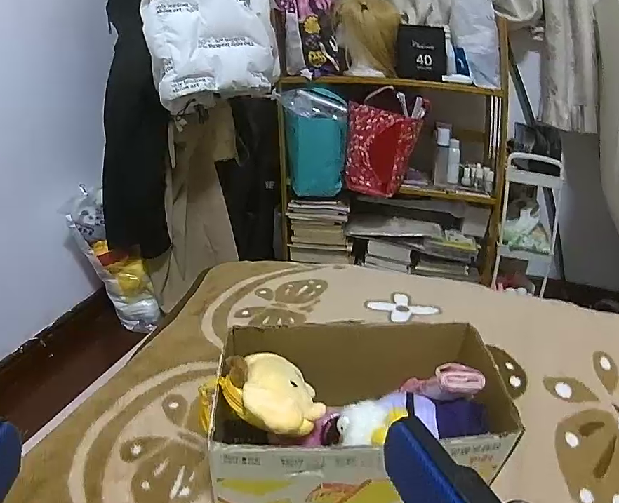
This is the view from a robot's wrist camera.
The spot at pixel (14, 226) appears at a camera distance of 0.99 m.
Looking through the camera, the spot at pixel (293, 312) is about 0.65 m away.
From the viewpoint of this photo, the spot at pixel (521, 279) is 1.41 m away.
